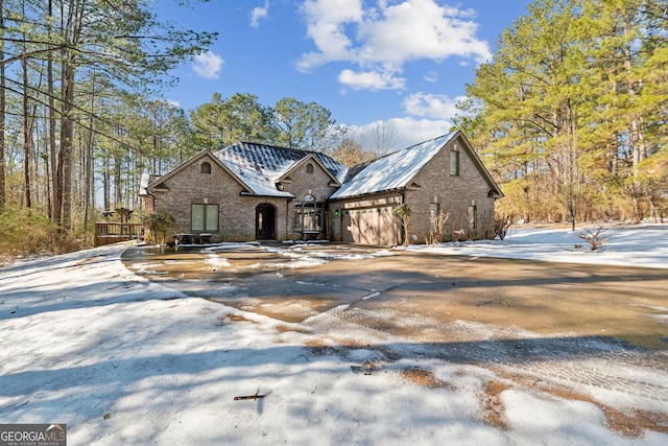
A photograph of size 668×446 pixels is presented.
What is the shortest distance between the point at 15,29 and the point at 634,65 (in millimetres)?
27617

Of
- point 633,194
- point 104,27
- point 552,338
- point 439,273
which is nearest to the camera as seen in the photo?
point 552,338

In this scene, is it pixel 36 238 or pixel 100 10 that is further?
pixel 36 238

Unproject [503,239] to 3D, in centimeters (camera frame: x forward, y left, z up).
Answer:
(1630, -962, -95)

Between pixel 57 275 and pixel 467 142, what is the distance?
704 inches

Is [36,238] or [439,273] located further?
[36,238]

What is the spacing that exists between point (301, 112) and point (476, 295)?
96.7 feet

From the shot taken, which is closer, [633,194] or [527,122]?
[633,194]

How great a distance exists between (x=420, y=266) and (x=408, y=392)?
243 inches

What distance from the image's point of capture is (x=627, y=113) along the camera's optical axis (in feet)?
47.9

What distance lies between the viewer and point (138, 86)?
922 cm

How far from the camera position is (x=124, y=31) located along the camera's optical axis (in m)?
8.12

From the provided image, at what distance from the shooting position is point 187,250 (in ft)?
40.7

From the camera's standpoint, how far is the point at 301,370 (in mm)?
2318

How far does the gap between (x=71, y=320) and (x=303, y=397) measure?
346 centimetres

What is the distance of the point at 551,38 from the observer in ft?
68.2

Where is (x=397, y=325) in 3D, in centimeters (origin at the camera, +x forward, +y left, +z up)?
(340, -75, -121)

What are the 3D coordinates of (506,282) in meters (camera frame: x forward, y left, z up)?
(5.77, -3.47, -1.20)

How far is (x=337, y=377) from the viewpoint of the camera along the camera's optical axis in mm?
2203

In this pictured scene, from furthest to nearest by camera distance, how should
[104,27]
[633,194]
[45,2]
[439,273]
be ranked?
[633,194] → [45,2] → [104,27] → [439,273]

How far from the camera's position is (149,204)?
16.9 metres

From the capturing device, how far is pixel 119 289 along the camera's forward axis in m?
5.02

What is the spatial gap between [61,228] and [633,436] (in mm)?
17896
